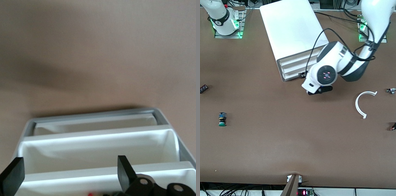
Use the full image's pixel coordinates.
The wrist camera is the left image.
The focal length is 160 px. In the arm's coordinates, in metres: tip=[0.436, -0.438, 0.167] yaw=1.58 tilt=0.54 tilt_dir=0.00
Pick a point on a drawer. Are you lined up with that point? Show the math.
Drawer: at (105, 179)
Going straight down, the gripper lands at: (76, 79)
Offset right in the picture: about 0.040 m
Offset up in the picture: about -0.064 m
Picture right, in the arm's axes = (cos(yaw), sin(yaw)) = (cos(1.58), sin(1.58)) = (-0.009, 1.000)
Picture up, in the arm's axes = (-sin(yaw), cos(yaw)) = (-1.000, -0.009)
Move = offset right * picture right + offset up * picture up = 0.040 * (-0.009, 1.000) + (-0.064) * (-1.000, -0.009) = (0.064, 0.041) m
Target = tip + move = (0.436, -0.438) + (0.064, 0.041) = (0.500, -0.397) m
Length of the move = sqrt(0.064^2 + 0.041^2) = 0.076 m
Lined up (within 0.02 m)? 0.076 >= 0.02, so no
